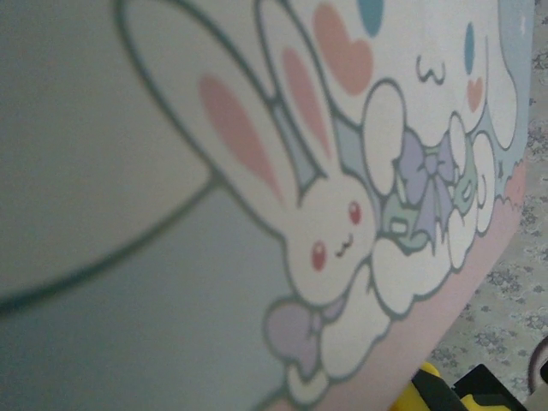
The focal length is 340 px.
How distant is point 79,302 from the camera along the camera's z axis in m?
0.028

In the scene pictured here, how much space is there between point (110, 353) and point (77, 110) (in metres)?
0.021

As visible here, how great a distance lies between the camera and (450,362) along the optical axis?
0.595m

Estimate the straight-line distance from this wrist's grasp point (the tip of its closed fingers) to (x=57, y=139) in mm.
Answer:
79

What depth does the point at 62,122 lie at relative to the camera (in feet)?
0.092

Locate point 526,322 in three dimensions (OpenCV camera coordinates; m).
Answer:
(0.406, 0.187, 0.531)

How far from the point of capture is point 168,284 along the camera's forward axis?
3.3 centimetres

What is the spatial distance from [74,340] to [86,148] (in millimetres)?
16

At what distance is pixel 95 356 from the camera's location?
0.094ft

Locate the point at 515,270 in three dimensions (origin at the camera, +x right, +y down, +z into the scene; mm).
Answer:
(389, 103, 532)

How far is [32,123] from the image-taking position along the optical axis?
0.027 meters

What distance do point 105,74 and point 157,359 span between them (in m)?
0.027

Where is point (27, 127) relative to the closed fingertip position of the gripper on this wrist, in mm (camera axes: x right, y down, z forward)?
(-22, -41, -66)

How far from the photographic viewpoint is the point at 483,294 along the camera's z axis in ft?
1.832

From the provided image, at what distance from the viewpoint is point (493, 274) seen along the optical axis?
1.797 feet

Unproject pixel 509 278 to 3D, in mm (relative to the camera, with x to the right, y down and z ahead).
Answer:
(384, 118, 538)

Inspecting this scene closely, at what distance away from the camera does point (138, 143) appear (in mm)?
32
